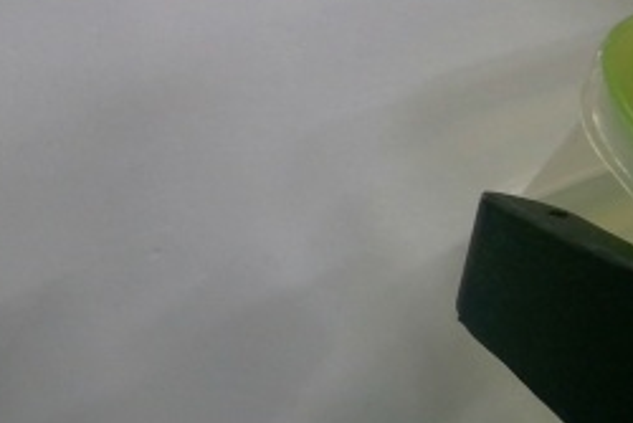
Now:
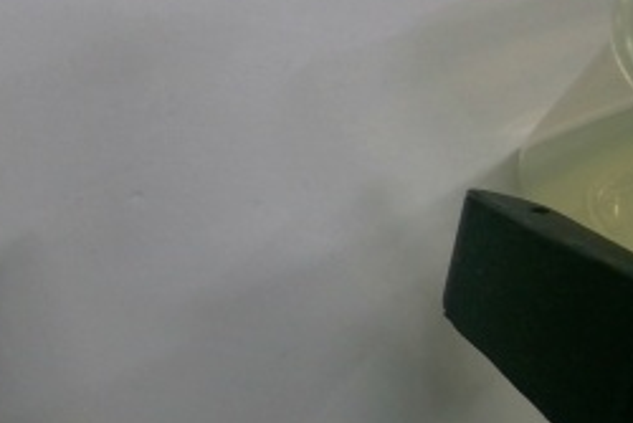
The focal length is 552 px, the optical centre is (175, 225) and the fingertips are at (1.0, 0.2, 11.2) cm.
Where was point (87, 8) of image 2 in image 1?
[108, 78]
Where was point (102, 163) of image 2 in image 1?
[120, 219]
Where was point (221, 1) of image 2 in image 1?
[230, 70]
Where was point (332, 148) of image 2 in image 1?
[337, 206]
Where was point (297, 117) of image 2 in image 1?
[302, 177]
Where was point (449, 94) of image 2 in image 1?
[444, 156]
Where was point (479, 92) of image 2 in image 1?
[472, 154]
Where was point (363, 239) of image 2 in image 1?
[368, 291]
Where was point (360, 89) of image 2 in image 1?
[361, 151]
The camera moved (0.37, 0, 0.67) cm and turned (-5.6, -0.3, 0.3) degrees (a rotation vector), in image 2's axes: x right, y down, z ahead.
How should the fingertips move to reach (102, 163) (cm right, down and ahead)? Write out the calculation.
Match in image 1: (120, 219)
Lens distortion: small
With the camera's turn undone = (120, 219) rotated by (5.6, 0.3, -0.3) degrees = (122, 165)
Disparity in x = 122 - 102 = 20 px
Pixels from centre = 122 - 175 = -53 px
Depth = (focal length * move right - pixels from centre * move ahead) / disparity = (552 * 0.37 - (-53) * 0.67) / 20 = (204.24 - (-35.51)) / 20 = 239.75 / 20 = 12.0 cm
Right of the camera = (x - centre x) * depth / focal length = (102 - 175) * 12.0 / 552 = -1.6 cm
Down from the camera = (y - centre y) * depth / focal length = (163 - 225) * 12.0 / 552 = -1.3 cm
Offset = (right, down, depth) - fingertips = (-1.6, -1.3, 12.0) - (1.0, 0.2, 11.2) = (-2.6, -1.5, 0.8) cm
Between the fingers? maybe
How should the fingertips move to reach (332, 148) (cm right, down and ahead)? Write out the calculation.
Match in image 1: (337, 206)
Lens distortion: small
With the camera's turn undone = (337, 206) rotated by (5.6, 0.3, -0.3) degrees = (341, 151)
Disparity in x = 341 - 332 = 9 px, too small to triangulate
Depth by eye ~ 12.6 cm
Right of the camera = (x - centre x) * depth / focal length = (332 - 175) * 12.6 / 552 = 3.6 cm
Down from the camera = (y - centre y) * depth / focal length = (148 - 225) * 12.6 / 552 = -1.8 cm
Offset = (right, down, depth) - fingertips = (3.6, -1.8, 12.6) - (1.0, 0.2, 11.2) = (2.6, -2.0, 1.4) cm
Between the fingers? no
